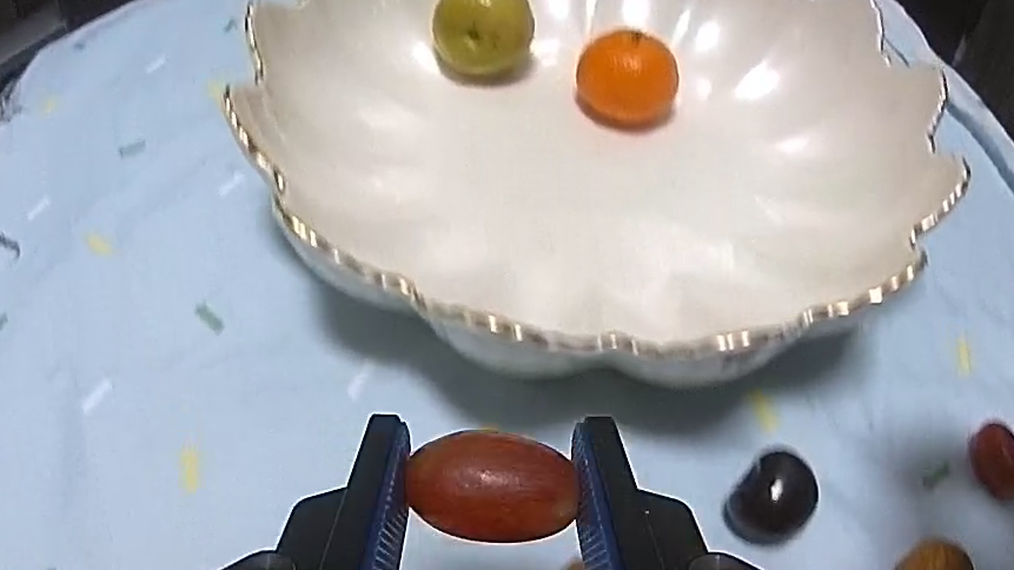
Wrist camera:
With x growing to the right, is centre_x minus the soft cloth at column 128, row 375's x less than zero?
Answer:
no
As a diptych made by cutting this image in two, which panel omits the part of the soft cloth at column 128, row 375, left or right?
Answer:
right
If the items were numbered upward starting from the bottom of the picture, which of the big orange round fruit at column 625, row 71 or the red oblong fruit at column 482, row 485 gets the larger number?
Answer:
the big orange round fruit
